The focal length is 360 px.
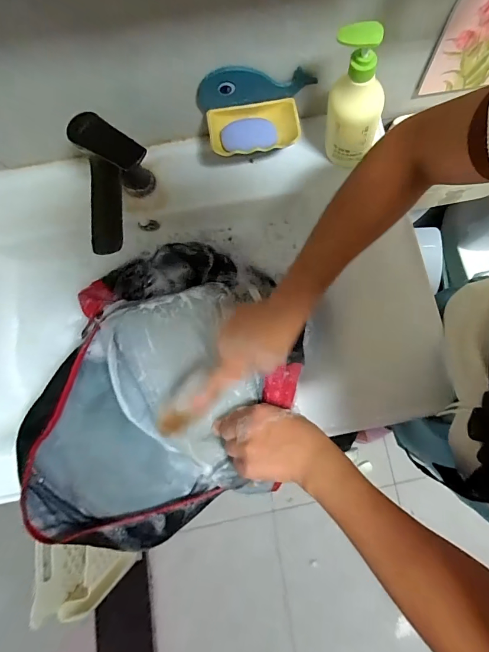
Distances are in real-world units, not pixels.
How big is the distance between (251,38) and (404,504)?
1286mm

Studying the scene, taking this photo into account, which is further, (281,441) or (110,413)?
(110,413)

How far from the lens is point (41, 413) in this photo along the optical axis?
1.752 feet

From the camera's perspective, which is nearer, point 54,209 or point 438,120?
point 438,120

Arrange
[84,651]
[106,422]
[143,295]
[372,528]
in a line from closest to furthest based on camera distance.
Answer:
[372,528] < [106,422] < [143,295] < [84,651]

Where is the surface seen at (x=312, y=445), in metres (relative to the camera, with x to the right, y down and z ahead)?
(0.077, 0.116, 0.387)

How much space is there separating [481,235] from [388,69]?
1.968ft

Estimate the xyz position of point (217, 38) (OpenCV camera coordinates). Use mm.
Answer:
(-30, -345, 380)

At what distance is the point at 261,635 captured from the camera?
128.0cm

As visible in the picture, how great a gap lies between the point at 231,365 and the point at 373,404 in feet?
0.675

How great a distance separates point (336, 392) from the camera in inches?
19.50

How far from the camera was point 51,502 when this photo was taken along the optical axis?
0.505 metres

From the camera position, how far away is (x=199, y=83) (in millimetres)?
446

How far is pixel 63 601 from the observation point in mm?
941

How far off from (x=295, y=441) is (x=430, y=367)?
22.2 cm

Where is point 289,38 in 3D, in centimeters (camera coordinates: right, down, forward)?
(5.7, -35.4, 37.9)

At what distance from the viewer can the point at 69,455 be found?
522 mm

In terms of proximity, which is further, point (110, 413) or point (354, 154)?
point (110, 413)

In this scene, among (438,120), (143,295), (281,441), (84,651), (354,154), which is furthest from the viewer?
(84,651)

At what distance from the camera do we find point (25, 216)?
0.595 meters

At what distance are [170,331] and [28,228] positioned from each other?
0.970 ft

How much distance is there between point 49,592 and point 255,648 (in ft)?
2.302

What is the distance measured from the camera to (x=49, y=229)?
0.604m
